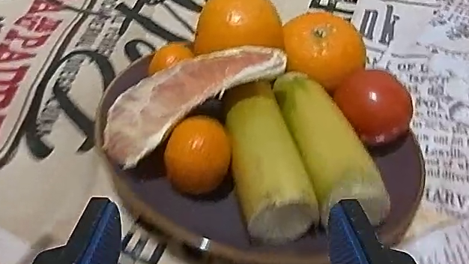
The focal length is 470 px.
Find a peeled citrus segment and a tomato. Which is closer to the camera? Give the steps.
Peeled citrus segment: pixel (144, 113), depth: about 23.5 cm
Tomato: pixel (369, 97), depth: about 26.5 cm
Depths: 23.5 < 26.5
Closer: peeled citrus segment
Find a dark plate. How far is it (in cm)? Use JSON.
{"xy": [211, 225], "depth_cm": 21.2}
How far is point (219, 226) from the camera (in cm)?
21.4
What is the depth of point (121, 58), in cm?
33.5
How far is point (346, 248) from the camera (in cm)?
9.6
